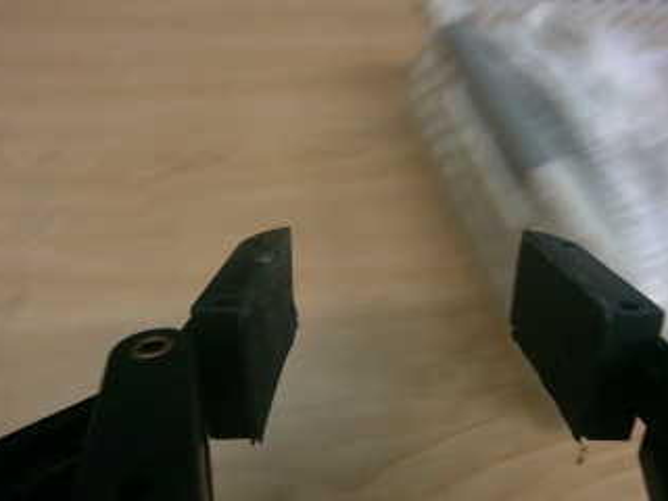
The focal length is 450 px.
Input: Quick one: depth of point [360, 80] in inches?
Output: 11.0 inches
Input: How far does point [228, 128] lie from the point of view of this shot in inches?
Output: 9.7 inches
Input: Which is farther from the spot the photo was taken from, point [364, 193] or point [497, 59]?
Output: point [364, 193]
